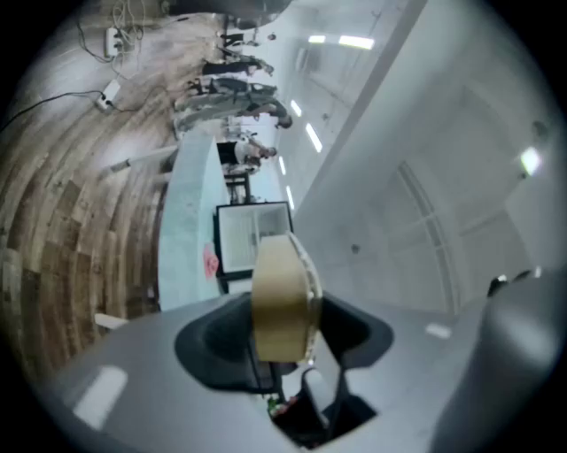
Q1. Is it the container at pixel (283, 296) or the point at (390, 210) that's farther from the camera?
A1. the point at (390, 210)

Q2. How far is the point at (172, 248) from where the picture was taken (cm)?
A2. 44.5 cm

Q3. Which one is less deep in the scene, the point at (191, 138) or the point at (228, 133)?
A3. the point at (191, 138)

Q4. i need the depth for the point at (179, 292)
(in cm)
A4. 39.4 cm

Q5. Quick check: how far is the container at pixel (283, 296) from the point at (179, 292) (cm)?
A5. 54.0 cm

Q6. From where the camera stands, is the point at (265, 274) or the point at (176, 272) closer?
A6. the point at (265, 274)

